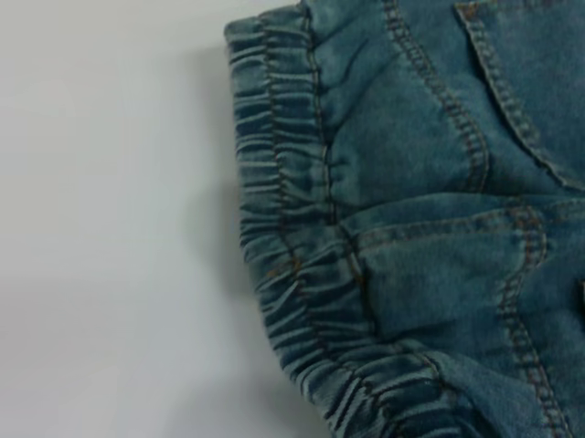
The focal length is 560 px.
1. How far is the pocket at (539, 82) from me, looking through this camera (millimeters)? Roughly is fine.
It's 293 millimeters away.
2. Using depth, how far is the pocket at (539, 82) from the surface at (565, 54) (millimeters)? Roughly is fine.
I'd say 27 millimeters.
3. Is the surface at (494, 119) less than 100 millimeters away from where the picture was taken?
no
